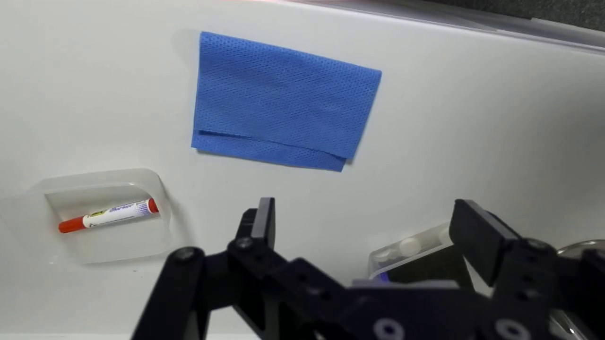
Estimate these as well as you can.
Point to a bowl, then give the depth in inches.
(104, 181), 16.4 in
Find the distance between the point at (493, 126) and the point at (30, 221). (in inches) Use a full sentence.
The Euclidean distance from the point at (493, 126) to the point at (30, 221) measures 23.1 in.
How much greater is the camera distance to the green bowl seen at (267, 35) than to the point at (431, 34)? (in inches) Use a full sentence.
I can't see the green bowl here.
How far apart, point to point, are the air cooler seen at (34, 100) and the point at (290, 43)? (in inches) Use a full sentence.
I can't find the air cooler in this picture.
